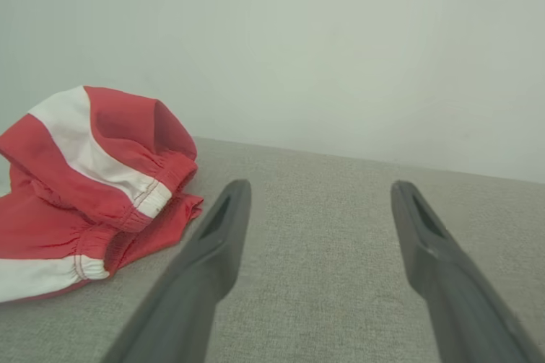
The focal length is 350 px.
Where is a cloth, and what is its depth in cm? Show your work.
Position in the image: (97, 208)
Opposite edges: (6, 132), (81, 284)
Apparent size = √((81 − 6)² + (284 − 132)²) = 169 px
Real size ≈ 10.7 cm
Distance = focal length × real size / apparent size = 350 × 10.7 / 169 = 22.2 cm
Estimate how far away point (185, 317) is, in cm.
6.8
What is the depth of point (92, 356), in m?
0.200
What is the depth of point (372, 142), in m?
0.642
